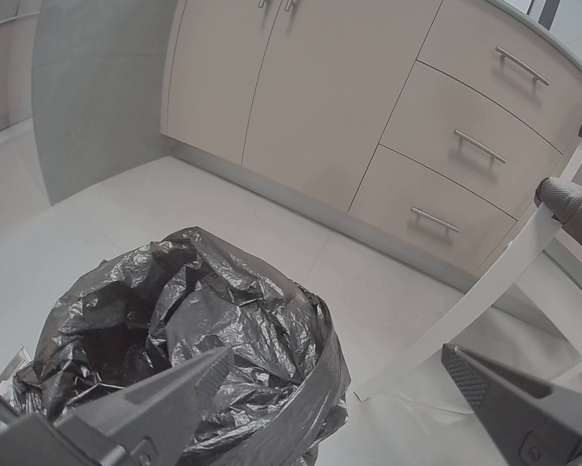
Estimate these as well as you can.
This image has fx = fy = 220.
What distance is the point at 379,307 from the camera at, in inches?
approximately 20.7 inches

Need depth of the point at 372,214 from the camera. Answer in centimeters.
approximately 60.6 centimeters

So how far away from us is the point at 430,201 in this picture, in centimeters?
approximately 51.0 centimeters

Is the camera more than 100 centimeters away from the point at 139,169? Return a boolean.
false

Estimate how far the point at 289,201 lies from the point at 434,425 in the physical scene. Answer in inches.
approximately 29.5 inches

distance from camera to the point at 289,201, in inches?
approximately 30.6 inches

